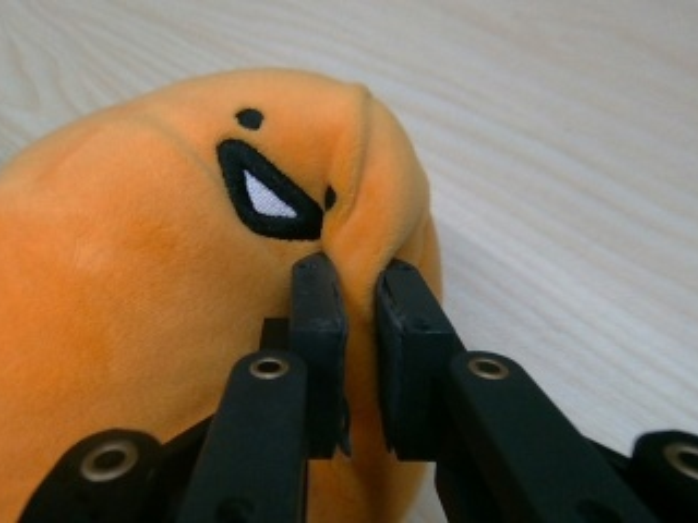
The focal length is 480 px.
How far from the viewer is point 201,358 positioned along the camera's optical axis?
0.091 metres

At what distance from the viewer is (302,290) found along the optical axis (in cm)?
8.5

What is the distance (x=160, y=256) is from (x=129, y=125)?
0.028 m

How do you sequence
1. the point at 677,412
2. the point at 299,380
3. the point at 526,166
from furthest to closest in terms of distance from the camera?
1. the point at 526,166
2. the point at 677,412
3. the point at 299,380

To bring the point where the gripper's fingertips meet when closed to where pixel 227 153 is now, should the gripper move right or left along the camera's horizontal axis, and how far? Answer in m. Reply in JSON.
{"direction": "left", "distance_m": 0.024}

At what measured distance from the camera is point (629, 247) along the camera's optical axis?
180 mm

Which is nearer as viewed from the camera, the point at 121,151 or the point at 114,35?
the point at 121,151

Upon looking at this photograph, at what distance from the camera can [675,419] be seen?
6.02 inches

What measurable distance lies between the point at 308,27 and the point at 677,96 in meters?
0.171

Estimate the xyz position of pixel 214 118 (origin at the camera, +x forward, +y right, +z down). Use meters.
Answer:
(0.097, -0.028, -0.030)

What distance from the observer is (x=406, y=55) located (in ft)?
0.761

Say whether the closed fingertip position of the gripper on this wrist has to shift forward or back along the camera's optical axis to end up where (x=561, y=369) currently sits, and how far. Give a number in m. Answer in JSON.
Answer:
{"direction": "forward", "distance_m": 0.048}

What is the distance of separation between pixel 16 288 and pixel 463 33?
22.6 cm

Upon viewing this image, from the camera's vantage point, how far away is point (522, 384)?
69mm

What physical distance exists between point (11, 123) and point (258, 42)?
0.132 metres

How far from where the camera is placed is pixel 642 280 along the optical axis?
0.572 ft

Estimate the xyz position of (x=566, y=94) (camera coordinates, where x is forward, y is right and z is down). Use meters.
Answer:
(0.215, 0.094, -0.073)

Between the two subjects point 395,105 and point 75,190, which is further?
point 395,105

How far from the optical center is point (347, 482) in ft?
0.304

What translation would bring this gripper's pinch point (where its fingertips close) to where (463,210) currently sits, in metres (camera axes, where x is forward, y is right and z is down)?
(0.078, 0.045, -0.027)

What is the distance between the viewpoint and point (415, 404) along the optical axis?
0.078 m

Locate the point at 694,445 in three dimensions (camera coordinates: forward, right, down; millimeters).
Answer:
(61, 42, 22)

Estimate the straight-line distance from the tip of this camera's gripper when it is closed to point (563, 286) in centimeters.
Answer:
9.8

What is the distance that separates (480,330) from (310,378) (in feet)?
0.349

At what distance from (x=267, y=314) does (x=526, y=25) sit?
0.215 metres

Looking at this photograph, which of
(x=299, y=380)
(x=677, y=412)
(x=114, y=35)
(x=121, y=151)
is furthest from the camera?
(x=114, y=35)

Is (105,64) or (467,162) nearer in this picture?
(467,162)
